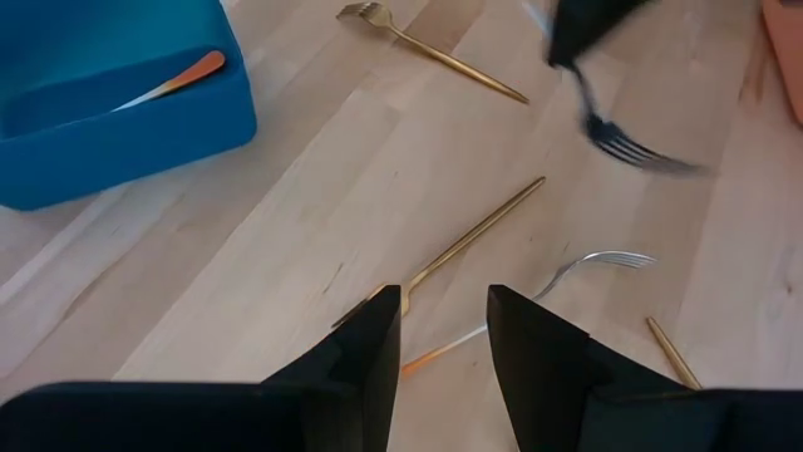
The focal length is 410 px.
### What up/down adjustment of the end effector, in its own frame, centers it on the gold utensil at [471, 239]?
Move 4.4 centimeters down.

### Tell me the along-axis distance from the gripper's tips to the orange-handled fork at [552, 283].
The orange-handled fork at [552, 283] is 14.3 centimeters ahead.

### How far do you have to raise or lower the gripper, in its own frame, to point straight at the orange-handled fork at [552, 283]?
It's 6.9 centimeters down.

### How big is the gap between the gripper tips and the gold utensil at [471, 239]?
17.0 centimeters in a straight line.

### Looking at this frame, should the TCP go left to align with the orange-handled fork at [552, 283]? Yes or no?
no

